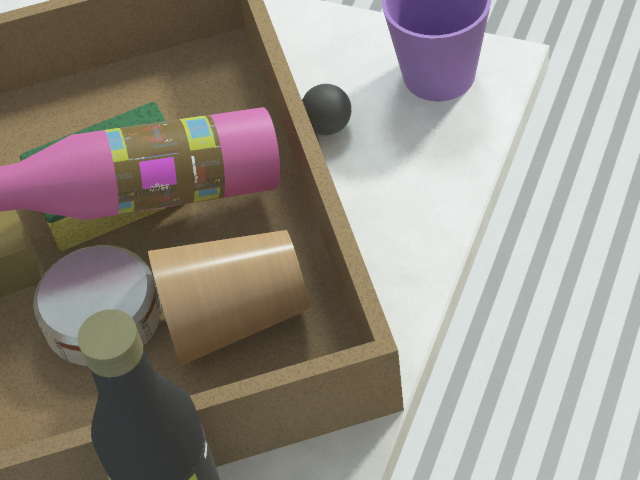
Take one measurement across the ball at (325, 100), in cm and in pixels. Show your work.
Physical span ~ 3.9 cm
Edges: (319, 84), (338, 131)
Span in pixels = sqrt((338 - 319)**2 + (131 - 84)**2) = 51 px
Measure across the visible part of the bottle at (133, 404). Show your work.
Physical span ~ 5.0 cm
Edges: (93, 418), (180, 388)
Span in pixels = sqrt((180 - 93)**2 + (418 - 388)**2) = 92 px
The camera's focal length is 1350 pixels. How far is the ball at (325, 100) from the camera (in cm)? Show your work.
Depth = focal length * physical span / span in pixels = 1350 * 3.9 / 51 = 103.2 cm
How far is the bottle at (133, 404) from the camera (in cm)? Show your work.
Depth = focal length * physical span / span in pixels = 1350 * 5.0 / 92 = 73.4 cm
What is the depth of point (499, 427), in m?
1.929
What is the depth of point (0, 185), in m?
0.914
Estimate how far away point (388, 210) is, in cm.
100.1
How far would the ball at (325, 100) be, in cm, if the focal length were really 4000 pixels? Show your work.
Depth = focal length * physical span / span in pixels = 4000 * 3.9 / 51 = 305.9 cm
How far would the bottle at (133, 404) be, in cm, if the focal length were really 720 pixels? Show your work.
Depth = focal length * physical span / span in pixels = 720 * 5.0 / 92 = 39.1 cm
